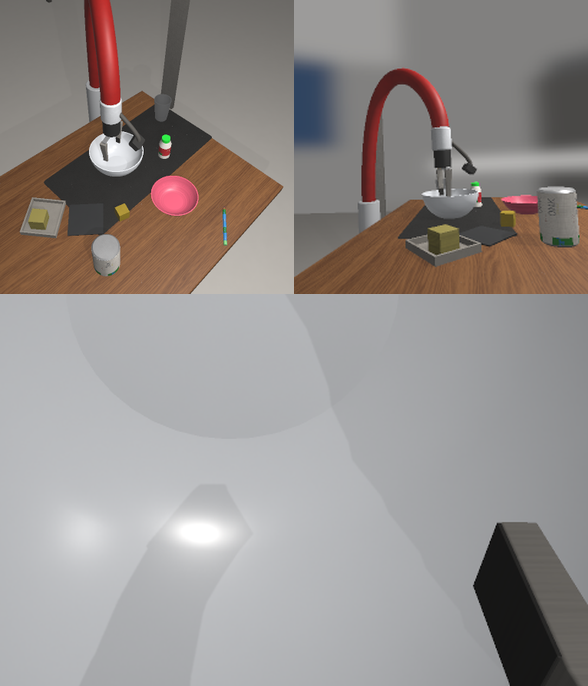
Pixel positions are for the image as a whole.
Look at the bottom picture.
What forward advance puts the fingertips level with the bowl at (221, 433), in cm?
5.7 cm or so.
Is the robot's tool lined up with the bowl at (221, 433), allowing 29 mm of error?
Yes
